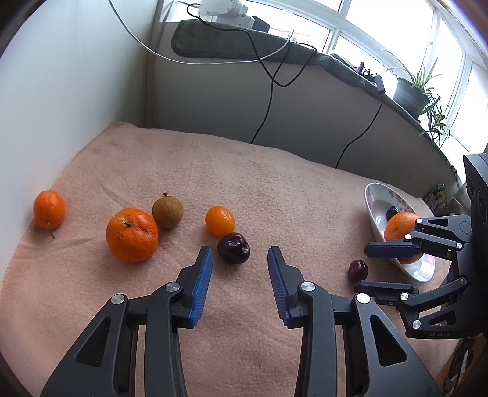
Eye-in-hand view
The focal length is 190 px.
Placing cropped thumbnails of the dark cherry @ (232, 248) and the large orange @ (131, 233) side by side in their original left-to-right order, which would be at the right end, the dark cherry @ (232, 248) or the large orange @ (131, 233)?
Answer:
the dark cherry
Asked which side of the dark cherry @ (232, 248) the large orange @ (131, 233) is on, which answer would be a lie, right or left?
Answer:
right
